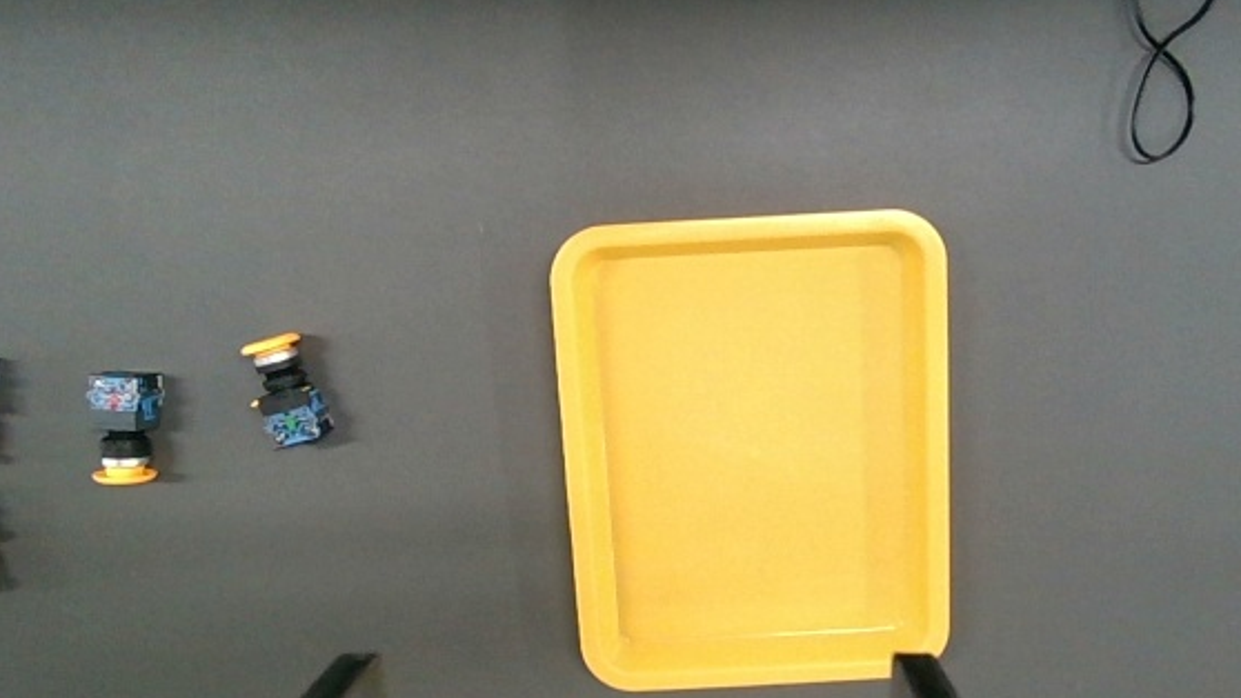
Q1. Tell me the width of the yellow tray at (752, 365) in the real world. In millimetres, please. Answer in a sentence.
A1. For the yellow tray at (752, 365), the width is 263 millimetres.

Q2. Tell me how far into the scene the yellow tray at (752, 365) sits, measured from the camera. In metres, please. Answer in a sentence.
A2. From the lens, the yellow tray at (752, 365) is about 0.612 metres away.

